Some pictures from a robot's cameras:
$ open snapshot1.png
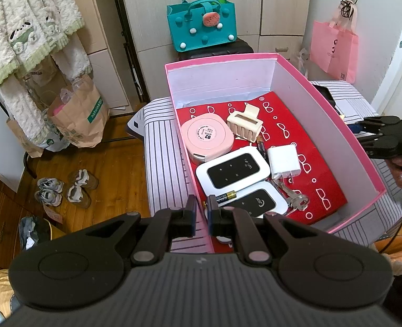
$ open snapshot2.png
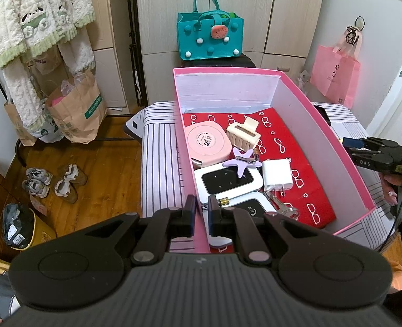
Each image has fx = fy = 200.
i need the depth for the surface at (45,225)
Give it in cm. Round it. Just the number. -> 71
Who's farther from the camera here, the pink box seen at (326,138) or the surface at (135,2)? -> surface at (135,2)
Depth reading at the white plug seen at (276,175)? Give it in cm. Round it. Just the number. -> 27
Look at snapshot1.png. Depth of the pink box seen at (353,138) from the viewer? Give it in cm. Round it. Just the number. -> 19
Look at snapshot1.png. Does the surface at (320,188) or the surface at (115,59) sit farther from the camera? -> surface at (115,59)
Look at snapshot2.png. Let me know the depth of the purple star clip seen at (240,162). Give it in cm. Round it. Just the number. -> 28
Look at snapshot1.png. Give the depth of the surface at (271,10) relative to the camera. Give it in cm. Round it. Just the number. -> 81
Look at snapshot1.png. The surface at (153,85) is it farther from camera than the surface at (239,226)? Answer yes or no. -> yes
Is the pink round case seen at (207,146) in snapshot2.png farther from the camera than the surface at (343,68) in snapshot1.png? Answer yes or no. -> no
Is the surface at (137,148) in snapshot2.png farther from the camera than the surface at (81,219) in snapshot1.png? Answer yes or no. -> yes
